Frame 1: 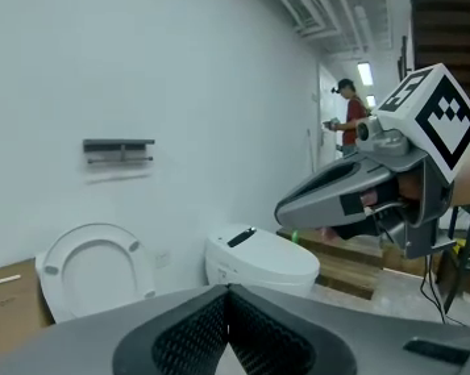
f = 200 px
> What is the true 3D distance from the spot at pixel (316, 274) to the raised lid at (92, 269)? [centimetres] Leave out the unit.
101.1
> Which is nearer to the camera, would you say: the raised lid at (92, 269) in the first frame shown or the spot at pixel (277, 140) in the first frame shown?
raised lid at (92, 269) in the first frame shown
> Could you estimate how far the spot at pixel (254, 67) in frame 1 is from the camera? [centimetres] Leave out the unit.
149.8
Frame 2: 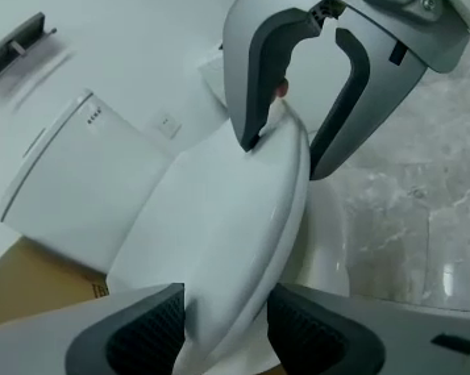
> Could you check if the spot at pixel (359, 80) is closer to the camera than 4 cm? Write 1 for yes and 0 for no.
0
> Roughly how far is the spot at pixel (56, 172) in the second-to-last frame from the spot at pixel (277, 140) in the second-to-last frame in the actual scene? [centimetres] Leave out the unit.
172.7
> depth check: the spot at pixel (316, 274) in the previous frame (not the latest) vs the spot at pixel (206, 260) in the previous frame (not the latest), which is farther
spot at pixel (206, 260) in the previous frame (not the latest)
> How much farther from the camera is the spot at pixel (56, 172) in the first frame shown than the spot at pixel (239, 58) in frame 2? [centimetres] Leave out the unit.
51.3
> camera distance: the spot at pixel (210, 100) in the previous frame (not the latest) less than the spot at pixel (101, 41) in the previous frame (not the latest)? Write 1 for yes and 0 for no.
0
